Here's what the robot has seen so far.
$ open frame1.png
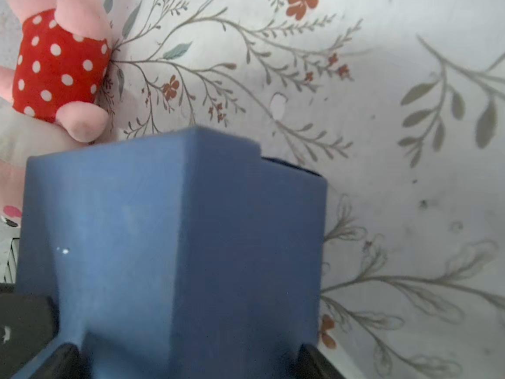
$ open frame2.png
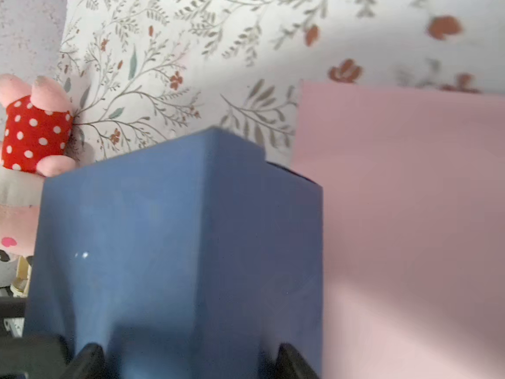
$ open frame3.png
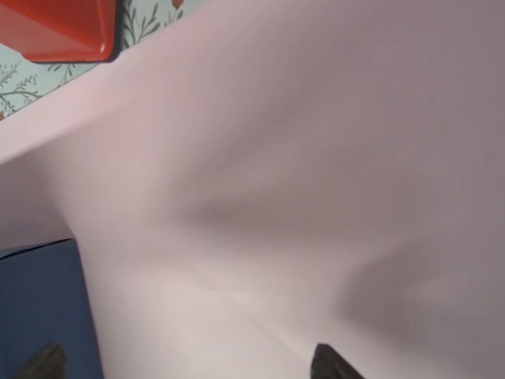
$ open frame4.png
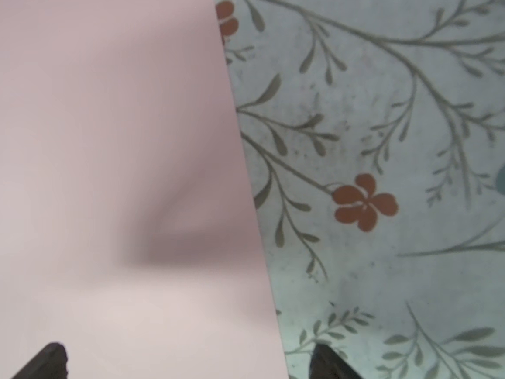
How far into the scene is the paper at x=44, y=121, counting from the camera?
around 10.7 cm

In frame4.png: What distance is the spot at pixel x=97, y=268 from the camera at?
around 11.7 cm

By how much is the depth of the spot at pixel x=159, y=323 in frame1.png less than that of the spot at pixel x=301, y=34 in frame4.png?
3.8 cm

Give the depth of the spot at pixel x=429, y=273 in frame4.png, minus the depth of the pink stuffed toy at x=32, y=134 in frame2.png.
-15.5 cm

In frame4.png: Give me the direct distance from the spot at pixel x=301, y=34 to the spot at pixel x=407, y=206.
around 6.4 cm

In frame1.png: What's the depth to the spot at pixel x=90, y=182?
around 8.8 cm

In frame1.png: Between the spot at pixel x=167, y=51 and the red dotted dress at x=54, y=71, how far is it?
around 9.0 cm

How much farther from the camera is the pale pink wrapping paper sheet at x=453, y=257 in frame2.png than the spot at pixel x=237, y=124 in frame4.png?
2.6 cm

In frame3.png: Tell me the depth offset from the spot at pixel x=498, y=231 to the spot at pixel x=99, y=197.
around 3.4 cm

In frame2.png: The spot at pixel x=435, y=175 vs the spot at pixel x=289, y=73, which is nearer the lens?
the spot at pixel x=435, y=175

